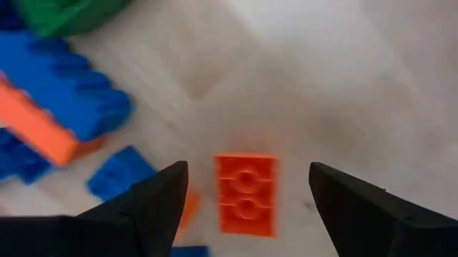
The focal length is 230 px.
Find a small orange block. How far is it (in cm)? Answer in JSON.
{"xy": [245, 193], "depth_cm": 12.2}
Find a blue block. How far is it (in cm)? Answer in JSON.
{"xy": [71, 96], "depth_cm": 11.6}
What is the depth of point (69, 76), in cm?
11.9
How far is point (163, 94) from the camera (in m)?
0.140
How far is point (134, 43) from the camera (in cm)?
13.4
